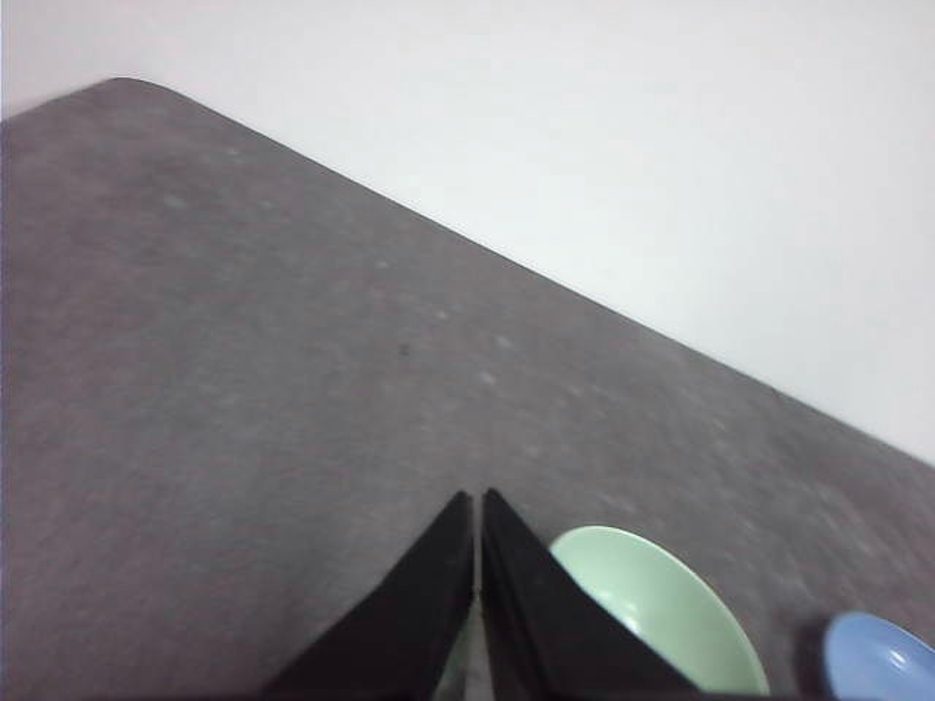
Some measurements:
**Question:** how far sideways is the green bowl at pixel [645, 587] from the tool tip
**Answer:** Right by 10 centimetres.

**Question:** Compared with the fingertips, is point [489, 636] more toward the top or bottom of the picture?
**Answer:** Bottom.

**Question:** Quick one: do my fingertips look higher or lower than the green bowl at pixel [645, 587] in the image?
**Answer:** Higher.

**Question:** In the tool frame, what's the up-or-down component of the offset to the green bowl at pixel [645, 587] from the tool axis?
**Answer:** Down by 20 centimetres.

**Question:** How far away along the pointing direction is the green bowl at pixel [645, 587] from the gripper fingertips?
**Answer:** 21 centimetres.

